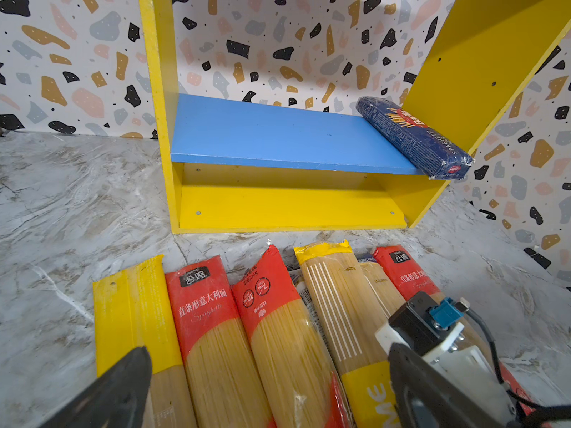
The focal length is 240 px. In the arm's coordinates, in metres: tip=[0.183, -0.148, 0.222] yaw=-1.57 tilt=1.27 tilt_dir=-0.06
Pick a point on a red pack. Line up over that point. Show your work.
Red pack: at (203, 305)
Going straight down, the gripper lands: below the picture
Error right in the picture ≈ -0.045 m
Error up in the picture ≈ 0.120 m
Picture right, in the arm's axes = (cos(yaw), sin(yaw)) = (cos(-1.57), sin(-1.57)) = (0.001, -1.000)
Picture up, in the arm's axes = (-sin(yaw), cos(yaw)) = (1.000, 0.001)
Move = error right · picture right + error up · picture up = -0.045 · (0.001, -1.000) + 0.120 · (1.000, 0.001) = (0.120, 0.045) m
New position = tip + move = (0.183, -0.148) + (0.120, 0.045) = (0.303, -0.103) m
Distance to move = √(0.120² + 0.045²) = 0.128 m
Lined up before moving (within 0.02 m)? 0.128 ≥ 0.02, so no
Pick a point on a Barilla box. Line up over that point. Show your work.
Barilla box: at (427, 147)
Going straight down, the gripper lands: below the picture
Error right in the picture ≈ 0.275 m
Error up in the picture ≈ 0.336 m
Picture right, in the arm's axes = (cos(yaw), sin(yaw)) = (cos(-1.57), sin(-1.57)) = (0.001, -1.000)
Picture up, in the arm's axes = (-sin(yaw), cos(yaw)) = (1.000, 0.001)
Move = error right · picture right + error up · picture up = 0.275 · (0.001, -1.000) + 0.336 · (1.000, 0.001) = (0.336, -0.275) m
New position = tip + move = (0.183, -0.148) + (0.336, -0.275) = (0.519, -0.423) m
Distance to move = √(0.336² + (-0.275)²) = 0.434 m
Lined up before moving (within 0.02 m)? 0.434 ≥ 0.02, so no
